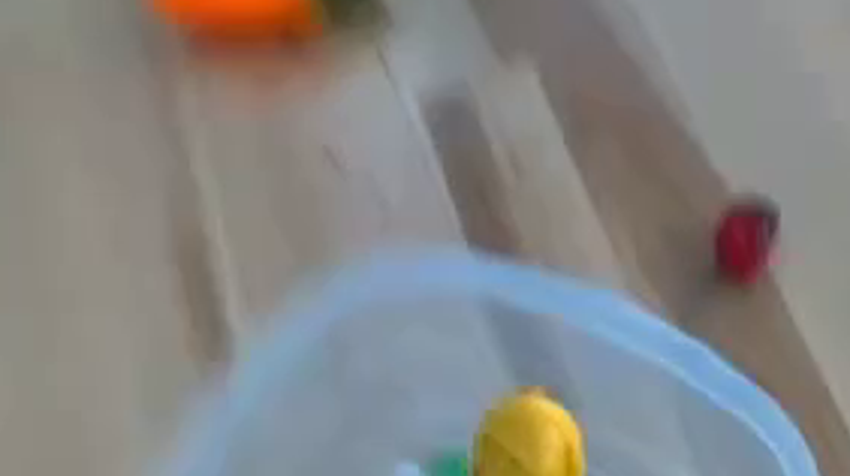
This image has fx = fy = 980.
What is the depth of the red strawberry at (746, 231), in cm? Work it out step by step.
Actual size ≈ 2.4 cm
Endpoints: (735, 278), (755, 199)
Size in pixels = √((755 − 735)² + (278 − 199)²) = 81 px
Distance from the camera = focal length × actual size ÷ size in pixels = 980 × 2.4 ÷ 81 = 29.0 cm
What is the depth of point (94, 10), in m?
0.408
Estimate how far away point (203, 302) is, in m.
0.338
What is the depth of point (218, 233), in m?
0.349
